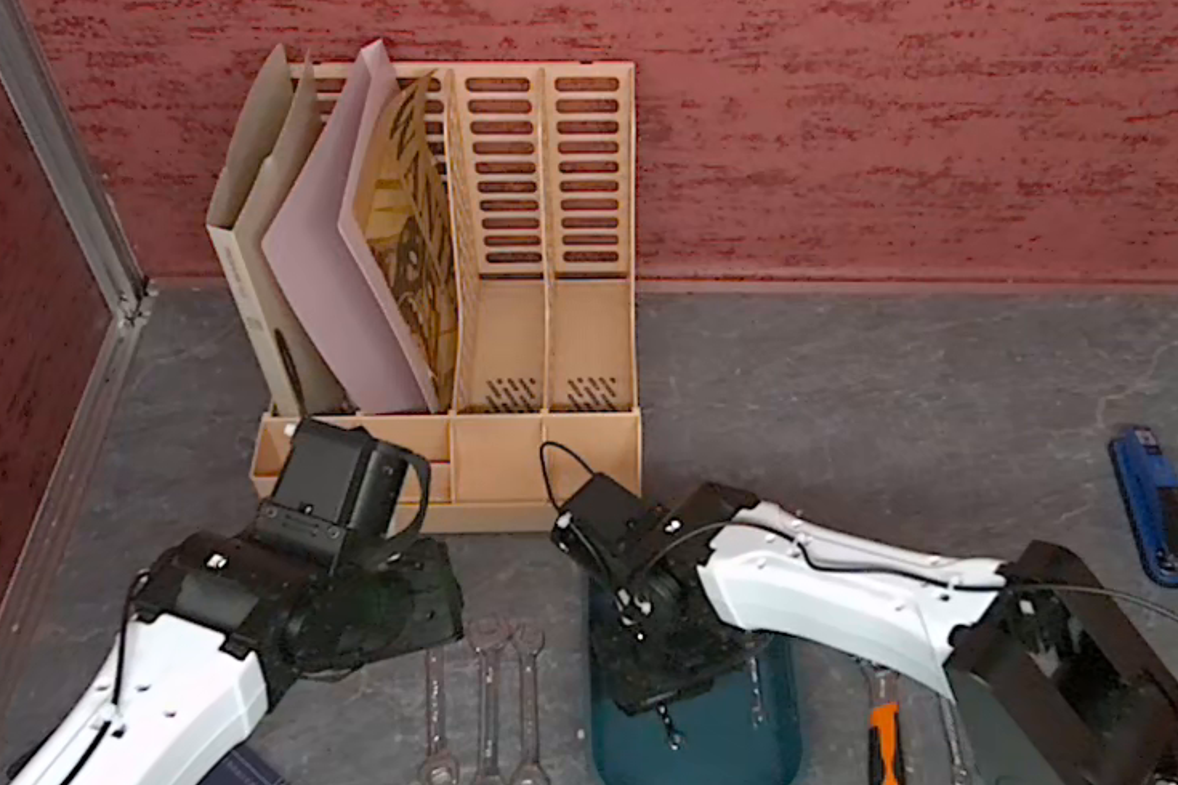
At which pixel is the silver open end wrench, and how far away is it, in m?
(531, 777), 0.897 m
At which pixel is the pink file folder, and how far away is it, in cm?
(340, 301), 95.0 cm
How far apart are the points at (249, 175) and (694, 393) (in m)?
0.472
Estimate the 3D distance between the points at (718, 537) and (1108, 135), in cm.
68.7
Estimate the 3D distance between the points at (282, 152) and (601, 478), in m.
0.367
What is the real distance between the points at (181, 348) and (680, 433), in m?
0.514
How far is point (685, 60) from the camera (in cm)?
104.6
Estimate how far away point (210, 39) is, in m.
1.038
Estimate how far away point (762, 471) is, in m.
1.088
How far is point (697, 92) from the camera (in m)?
1.080
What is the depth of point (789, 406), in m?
1.141
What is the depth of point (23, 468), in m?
1.080
